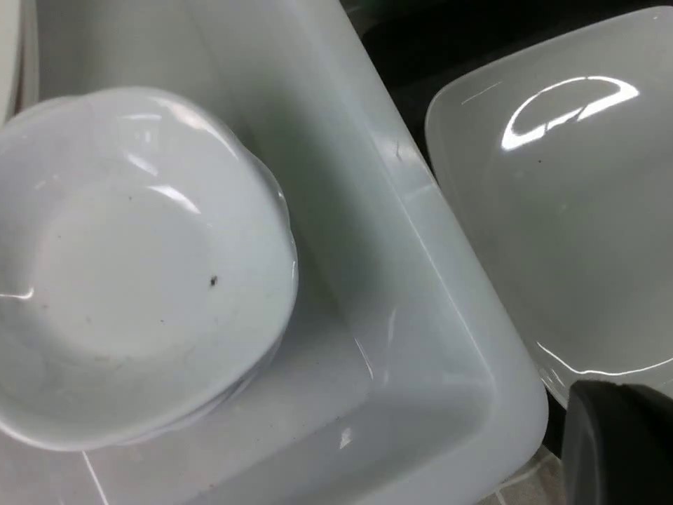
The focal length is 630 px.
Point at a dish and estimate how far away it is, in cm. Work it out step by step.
Location: (111, 257)
Edge pixels: (18, 118), (191, 413)
Size in pixels = sqrt((191 - 18)**2 + (413 - 118)**2) = 342 px
True size ~ 13.0 cm
Depth = focal length * true size / size in pixels = 630 * 13.0 / 342 = 23.9 cm
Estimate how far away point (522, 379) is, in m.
0.240
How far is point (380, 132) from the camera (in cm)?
25.4
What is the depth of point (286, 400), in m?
0.357
